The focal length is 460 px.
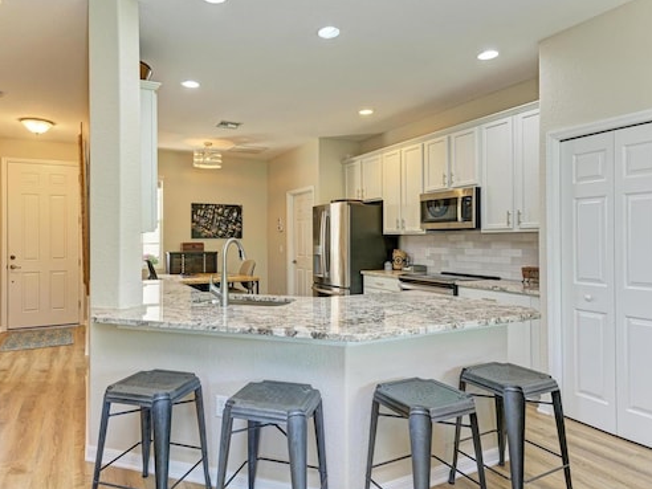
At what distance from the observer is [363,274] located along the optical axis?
212 inches

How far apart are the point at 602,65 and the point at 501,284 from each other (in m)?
1.76

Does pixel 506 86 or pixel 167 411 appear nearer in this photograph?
pixel 167 411

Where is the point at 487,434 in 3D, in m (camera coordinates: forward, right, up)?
(2.53, 0.85, -1.00)

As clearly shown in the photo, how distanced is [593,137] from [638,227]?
640 mm

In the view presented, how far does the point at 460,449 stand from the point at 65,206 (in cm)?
582

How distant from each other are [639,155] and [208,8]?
2643mm

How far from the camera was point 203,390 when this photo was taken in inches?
89.5

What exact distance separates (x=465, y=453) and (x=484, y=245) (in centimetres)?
257

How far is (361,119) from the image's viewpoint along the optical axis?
5202 mm

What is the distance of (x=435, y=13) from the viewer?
277cm

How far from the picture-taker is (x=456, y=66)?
3.66 metres

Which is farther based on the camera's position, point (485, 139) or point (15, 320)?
point (15, 320)

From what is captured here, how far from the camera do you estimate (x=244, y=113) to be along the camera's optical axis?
486 cm

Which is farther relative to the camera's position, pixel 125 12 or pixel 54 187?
pixel 54 187

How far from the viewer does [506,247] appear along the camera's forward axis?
4364mm

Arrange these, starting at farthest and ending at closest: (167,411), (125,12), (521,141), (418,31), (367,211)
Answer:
(367,211)
(521,141)
(418,31)
(125,12)
(167,411)

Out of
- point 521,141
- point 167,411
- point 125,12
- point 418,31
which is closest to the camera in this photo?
point 167,411

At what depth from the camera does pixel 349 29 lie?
2945mm

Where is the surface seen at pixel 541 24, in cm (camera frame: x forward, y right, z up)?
(299, 136, 140)

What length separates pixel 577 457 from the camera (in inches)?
104

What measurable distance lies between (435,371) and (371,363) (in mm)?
393

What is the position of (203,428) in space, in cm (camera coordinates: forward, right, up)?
(211, -57, -85)
